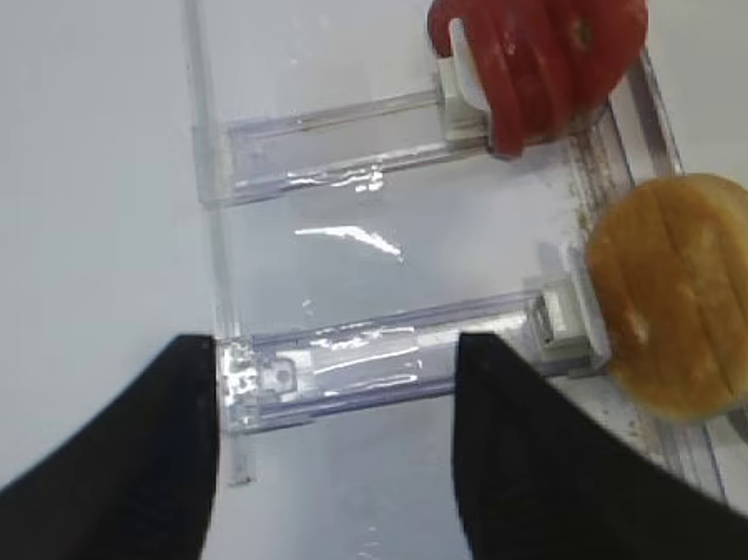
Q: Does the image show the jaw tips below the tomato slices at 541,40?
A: Yes.
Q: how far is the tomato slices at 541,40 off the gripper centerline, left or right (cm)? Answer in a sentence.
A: The side offset from the fingertips to the tomato slices at 541,40 works out to 8.3cm right.
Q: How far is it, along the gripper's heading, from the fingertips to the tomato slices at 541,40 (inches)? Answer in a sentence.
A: In the gripper's forward direction, the gap from the tips to the tomato slices at 541,40 measures 8.5in.
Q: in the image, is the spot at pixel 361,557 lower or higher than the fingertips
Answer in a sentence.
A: In the image, the spot at pixel 361,557 appears lower than the fingertips.
